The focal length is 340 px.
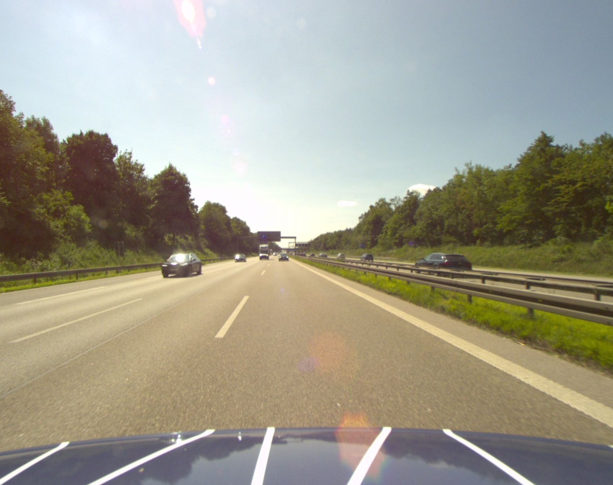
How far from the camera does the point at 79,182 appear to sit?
4328cm

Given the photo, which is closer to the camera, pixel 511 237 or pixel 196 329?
pixel 196 329

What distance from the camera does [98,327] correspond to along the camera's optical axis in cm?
756

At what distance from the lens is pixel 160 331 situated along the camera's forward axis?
7.13 m

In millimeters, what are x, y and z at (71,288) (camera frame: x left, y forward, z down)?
(12445, 16726, 2420)

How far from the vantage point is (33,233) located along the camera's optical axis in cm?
2467

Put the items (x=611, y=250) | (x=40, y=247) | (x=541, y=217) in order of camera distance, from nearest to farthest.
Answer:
(x=40, y=247) → (x=611, y=250) → (x=541, y=217)

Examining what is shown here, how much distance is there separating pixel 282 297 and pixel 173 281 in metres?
10.8

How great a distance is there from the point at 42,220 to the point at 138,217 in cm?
2760

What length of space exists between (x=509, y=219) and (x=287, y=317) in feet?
145

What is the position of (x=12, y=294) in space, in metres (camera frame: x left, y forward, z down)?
(13.55, 14.29, 2.39)

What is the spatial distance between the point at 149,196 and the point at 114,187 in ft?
29.8

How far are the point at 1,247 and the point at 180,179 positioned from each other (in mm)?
34653

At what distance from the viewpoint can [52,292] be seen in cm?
1515

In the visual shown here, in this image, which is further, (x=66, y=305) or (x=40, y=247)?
(x=40, y=247)

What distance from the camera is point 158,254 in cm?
4720

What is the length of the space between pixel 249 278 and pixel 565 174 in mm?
39062

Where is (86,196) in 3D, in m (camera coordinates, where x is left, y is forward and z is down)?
(25.73, 37.57, -5.28)

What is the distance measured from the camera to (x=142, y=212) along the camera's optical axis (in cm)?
5484

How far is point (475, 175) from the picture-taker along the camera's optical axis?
55498 mm

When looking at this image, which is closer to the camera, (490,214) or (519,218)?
(519,218)

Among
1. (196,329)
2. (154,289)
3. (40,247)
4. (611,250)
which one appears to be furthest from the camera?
(611,250)

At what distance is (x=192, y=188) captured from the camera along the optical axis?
59.1 meters
